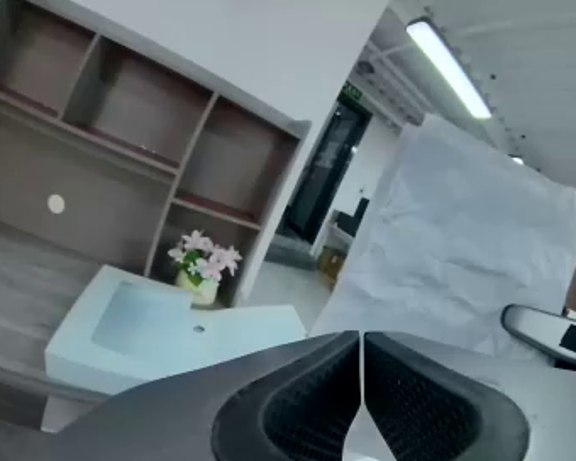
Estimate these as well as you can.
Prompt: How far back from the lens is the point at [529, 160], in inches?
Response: Roughly 98.7in.

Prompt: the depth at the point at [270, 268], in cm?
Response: Roughly 361.8cm.

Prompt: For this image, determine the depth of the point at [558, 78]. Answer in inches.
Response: Roughly 44.3in.

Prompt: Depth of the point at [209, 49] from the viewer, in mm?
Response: Roughly 629mm.

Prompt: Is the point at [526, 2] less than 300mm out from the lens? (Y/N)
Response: N.

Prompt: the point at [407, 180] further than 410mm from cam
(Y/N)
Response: N.

